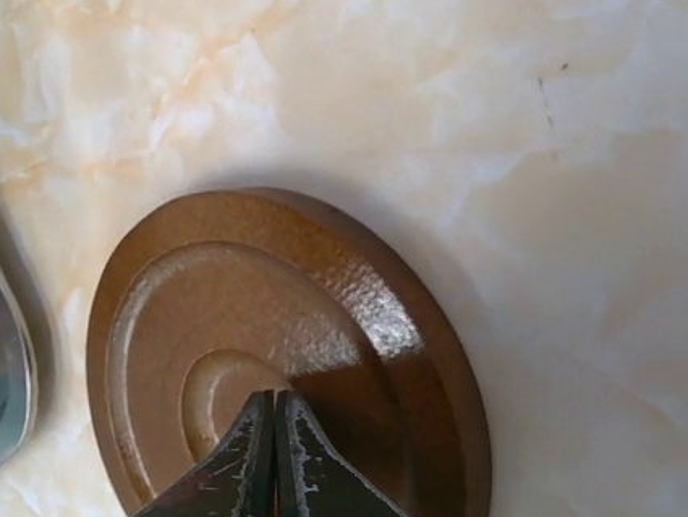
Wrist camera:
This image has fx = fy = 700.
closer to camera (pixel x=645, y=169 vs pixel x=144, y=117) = pixel x=645, y=169
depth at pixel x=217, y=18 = 15.2 centimeters
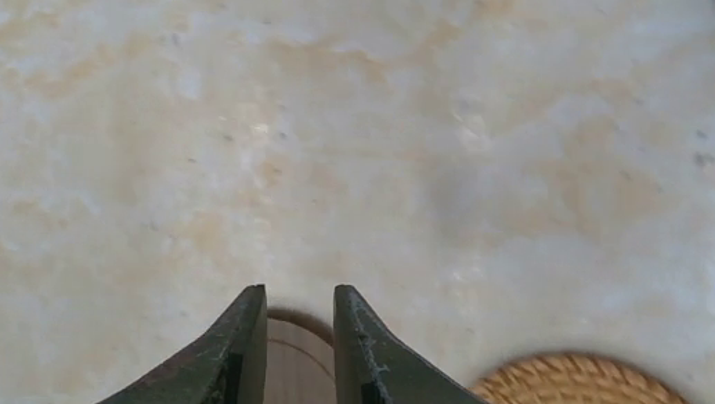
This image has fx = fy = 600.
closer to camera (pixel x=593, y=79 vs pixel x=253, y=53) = pixel x=593, y=79
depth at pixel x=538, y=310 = 23.1 centimeters
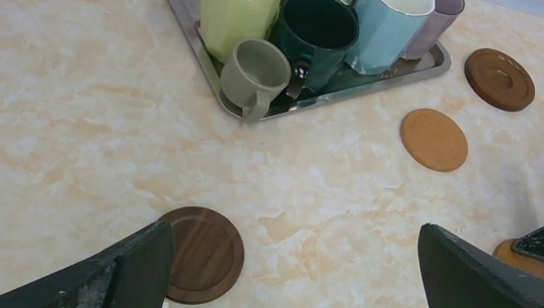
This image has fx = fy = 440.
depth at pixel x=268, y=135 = 48.0 centimeters
